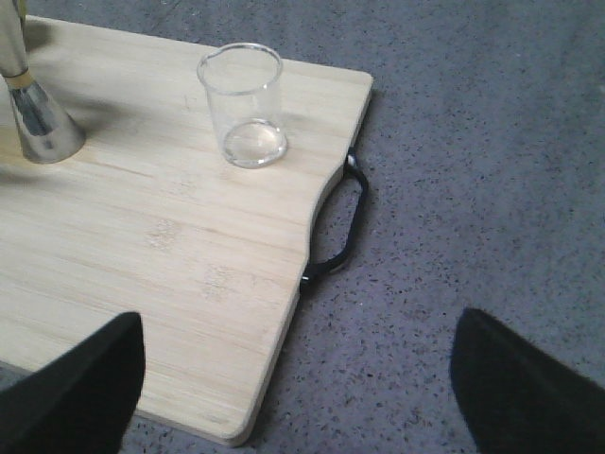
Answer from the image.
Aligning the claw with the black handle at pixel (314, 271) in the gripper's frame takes 1 cm right and 5 cm down.
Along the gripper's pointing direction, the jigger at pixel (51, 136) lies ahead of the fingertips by 20 cm.
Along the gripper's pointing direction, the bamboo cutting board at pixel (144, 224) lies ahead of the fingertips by 15 cm.
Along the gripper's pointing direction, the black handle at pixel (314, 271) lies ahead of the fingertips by 13 cm.
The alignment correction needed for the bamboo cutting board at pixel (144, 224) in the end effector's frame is 9 cm left and 3 cm down.
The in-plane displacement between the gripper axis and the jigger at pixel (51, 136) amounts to 16 cm left and 2 cm up.
